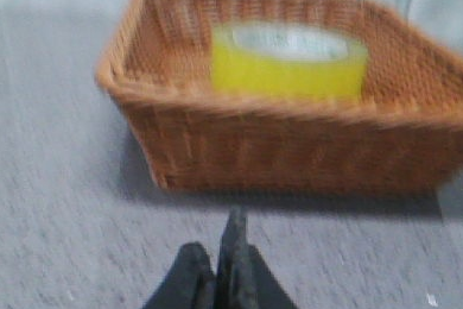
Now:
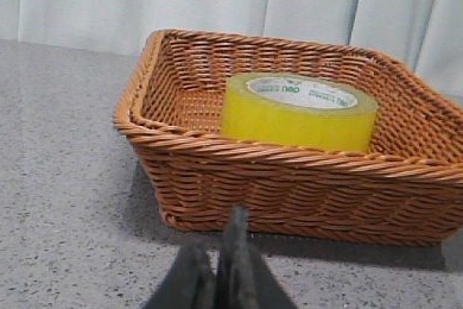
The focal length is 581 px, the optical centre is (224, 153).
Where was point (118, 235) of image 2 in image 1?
[109, 201]
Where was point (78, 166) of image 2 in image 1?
[66, 133]
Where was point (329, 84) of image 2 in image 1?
[318, 34]
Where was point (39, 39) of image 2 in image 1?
[20, 3]
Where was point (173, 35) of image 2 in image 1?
out of view
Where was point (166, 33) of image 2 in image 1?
out of view
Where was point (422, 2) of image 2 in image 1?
out of view
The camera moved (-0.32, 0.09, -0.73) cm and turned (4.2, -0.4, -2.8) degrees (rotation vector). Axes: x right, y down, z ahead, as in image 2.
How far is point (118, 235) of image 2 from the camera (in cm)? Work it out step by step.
In image 1: (109, 201)
Lens distortion: small
Corrected for the turn = (109, 201) rotated by (-4.2, 0.4, 2.8) degrees = (109, 238)
Disparity in x = 109 - 118 = -9 px, too small to triangulate
Depth ≈ 32.7 cm
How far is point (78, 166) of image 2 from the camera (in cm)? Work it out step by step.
In image 1: (66, 133)
Lens distortion: small
Corrected for the turn = (66, 133) rotated by (-4.2, 0.4, 2.8) degrees = (71, 168)
Disparity in x = 71 - 78 = -7 px, too small to triangulate
Depth ≈ 41.0 cm
